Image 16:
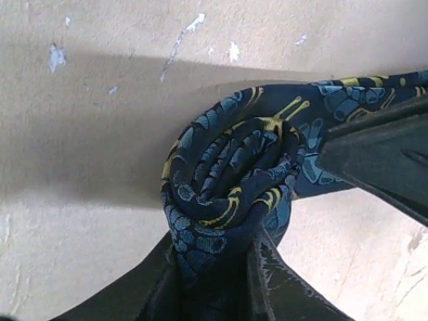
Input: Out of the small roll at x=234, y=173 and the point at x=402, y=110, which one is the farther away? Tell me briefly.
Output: I think the point at x=402, y=110.
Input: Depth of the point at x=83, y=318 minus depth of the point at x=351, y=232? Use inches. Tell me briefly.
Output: About -7.9 inches.
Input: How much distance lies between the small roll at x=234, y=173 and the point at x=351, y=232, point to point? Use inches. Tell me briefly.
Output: It's about 6.2 inches.
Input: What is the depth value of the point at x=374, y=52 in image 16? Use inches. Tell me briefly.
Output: I'd estimate 9.3 inches.
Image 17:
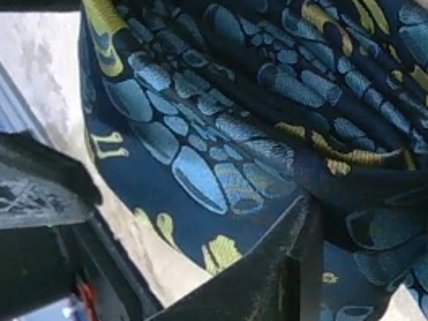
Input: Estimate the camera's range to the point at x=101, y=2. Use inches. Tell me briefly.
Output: Roughly 6.2 inches.
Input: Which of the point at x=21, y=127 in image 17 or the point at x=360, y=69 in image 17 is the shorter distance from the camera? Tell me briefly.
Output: Going with the point at x=360, y=69 in image 17.
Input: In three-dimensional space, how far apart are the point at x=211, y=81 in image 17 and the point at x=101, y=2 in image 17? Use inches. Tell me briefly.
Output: They're about 1.1 inches apart.
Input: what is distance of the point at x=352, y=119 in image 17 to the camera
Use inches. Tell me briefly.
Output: Maybe 5.8 inches.
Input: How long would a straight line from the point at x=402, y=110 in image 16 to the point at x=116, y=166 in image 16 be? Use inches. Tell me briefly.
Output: Around 4.5 inches.
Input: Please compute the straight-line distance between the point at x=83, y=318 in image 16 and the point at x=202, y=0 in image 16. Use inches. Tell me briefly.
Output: Around 5.2 inches.
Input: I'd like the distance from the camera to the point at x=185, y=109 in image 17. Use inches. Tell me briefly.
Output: It's 5.9 inches away.
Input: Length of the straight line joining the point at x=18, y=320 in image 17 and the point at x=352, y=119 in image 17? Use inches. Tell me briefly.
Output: Around 15.2 inches.
